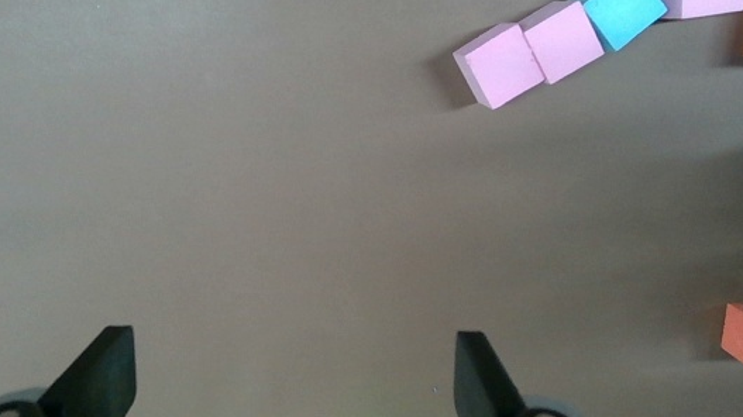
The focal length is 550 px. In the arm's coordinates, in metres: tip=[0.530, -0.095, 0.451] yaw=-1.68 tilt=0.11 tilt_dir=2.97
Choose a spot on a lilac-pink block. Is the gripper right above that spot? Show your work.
Lilac-pink block: pixel (499, 68)
Where the gripper would land: (323, 126)
Offset right in the image ≈ 0.176 m
Offset up in the image ≈ 0.064 m
Image right, in the arm's axes = (cos(yaw), sin(yaw)) = (cos(-1.68), sin(-1.68)) = (-0.109, -0.994)
Image up, in the arm's axes = (-sin(yaw), cos(yaw)) = (0.994, -0.109)
Move = offset right * image right + offset up * image up = 0.176 * (-0.109, -0.994) + 0.064 * (0.994, -0.109) = (0.044, -0.182) m
New position = tip + move = (0.530, -0.095) + (0.044, -0.182) = (0.574, -0.277) m
Distance to move = sqrt(0.044^2 + (-0.182)^2) = 0.187 m
Lined up (within 0.02 m)? 0.187 >= 0.02, so no
